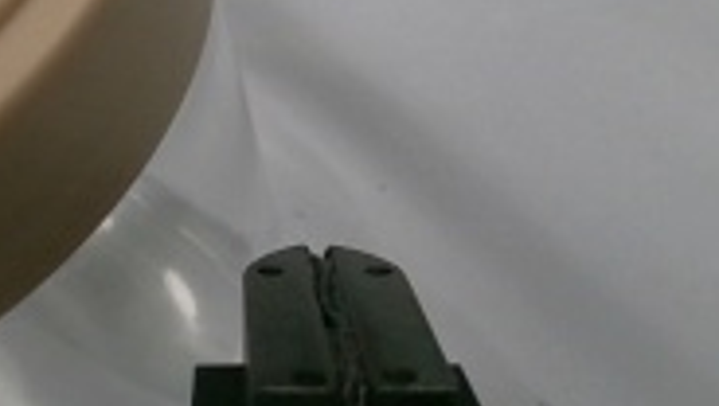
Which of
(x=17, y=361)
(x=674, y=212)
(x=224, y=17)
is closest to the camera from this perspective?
(x=17, y=361)

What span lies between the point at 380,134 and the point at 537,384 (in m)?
0.056

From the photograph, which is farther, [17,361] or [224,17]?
[224,17]

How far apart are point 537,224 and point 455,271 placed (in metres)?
0.017

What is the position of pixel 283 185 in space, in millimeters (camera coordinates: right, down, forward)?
(-15, -3, 159)

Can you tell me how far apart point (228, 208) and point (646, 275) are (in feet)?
0.235

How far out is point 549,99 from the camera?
16.6 centimetres

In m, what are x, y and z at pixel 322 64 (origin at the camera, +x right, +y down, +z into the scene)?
(-0.008, -0.028, 0.175)

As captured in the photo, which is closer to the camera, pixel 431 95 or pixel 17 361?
pixel 17 361

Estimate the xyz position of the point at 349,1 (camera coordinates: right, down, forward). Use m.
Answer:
(-0.003, -0.042, 0.184)

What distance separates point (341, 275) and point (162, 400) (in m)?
0.045

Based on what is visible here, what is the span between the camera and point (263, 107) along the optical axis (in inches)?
6.69

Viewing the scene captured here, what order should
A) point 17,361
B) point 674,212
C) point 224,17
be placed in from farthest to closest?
point 224,17, point 674,212, point 17,361

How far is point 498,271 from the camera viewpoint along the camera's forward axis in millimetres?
147

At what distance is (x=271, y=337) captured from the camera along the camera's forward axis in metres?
0.084

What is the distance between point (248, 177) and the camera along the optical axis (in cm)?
15.9

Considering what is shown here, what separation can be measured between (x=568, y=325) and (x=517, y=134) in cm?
3.9

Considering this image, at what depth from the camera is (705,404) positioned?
0.437 feet

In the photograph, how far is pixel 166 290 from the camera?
142 mm

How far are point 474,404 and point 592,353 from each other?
2.44 inches

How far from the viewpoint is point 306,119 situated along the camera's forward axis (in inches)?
6.60

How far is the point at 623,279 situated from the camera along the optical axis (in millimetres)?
145
